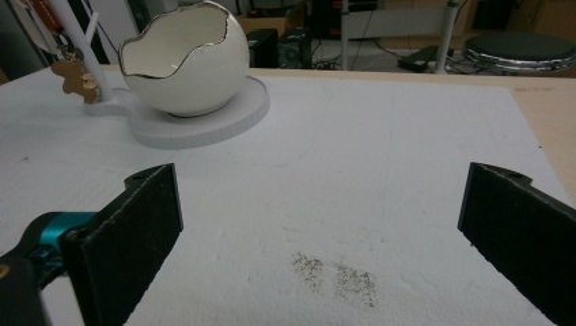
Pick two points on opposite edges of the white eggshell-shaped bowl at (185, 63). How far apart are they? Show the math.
Physical size: about 12.6 cm
Edge pixels: (132, 90), (244, 34)
Size in pixels = sqrt((244 - 132)^2 + (90 - 34)^2) = 125 px
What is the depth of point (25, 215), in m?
0.243
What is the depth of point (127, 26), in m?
1.897
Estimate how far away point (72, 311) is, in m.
0.173
